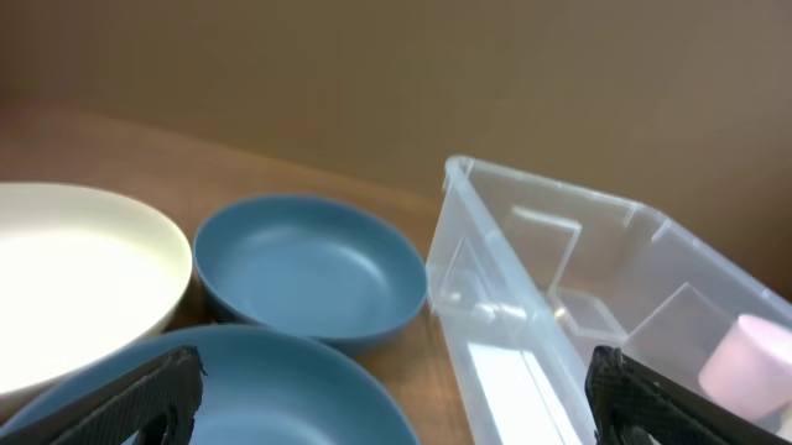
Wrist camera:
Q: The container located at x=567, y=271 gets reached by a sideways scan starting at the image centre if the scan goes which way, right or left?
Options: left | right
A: right
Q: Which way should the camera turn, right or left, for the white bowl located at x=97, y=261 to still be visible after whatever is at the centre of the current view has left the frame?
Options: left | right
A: left
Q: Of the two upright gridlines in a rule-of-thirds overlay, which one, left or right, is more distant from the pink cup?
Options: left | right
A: left
